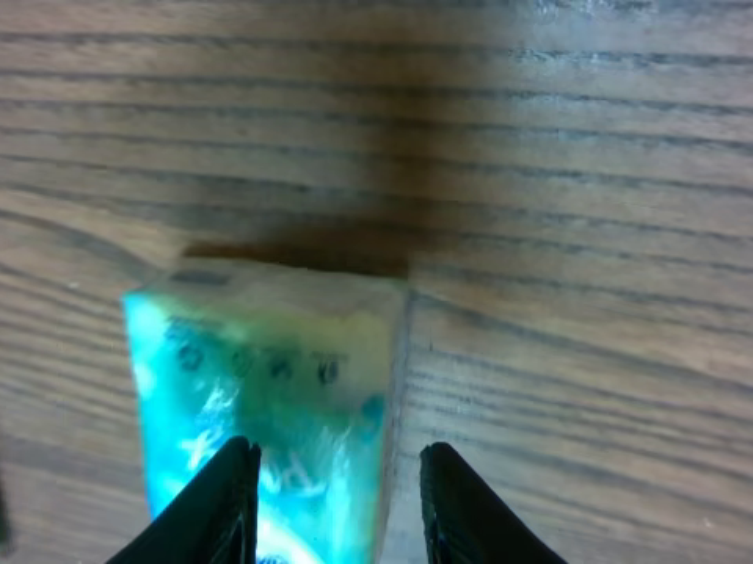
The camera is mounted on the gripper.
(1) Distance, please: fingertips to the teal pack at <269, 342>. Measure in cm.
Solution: 2.9 centimeters.
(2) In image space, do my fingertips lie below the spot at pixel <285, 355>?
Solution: Yes.
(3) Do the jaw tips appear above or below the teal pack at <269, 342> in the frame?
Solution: Below.
